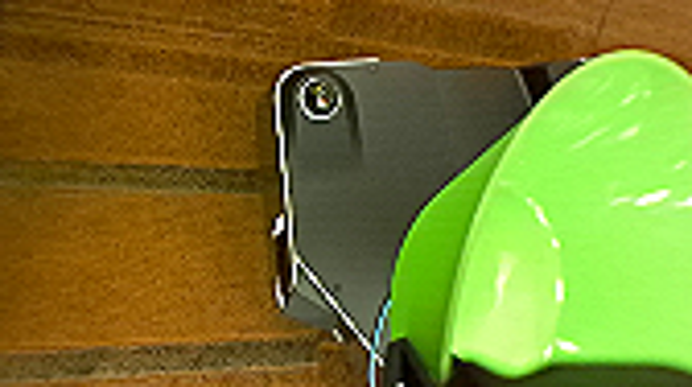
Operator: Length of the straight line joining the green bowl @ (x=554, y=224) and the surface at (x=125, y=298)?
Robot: 70.3 cm
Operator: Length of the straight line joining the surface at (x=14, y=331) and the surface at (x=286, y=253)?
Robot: 53.8 cm
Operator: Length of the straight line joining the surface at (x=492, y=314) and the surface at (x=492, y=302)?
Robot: 0.6 cm
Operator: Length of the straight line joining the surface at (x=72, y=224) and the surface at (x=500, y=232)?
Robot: 73.0 cm
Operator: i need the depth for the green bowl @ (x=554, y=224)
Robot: 17.8 cm
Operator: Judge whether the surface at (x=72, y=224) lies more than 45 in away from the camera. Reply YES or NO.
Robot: NO
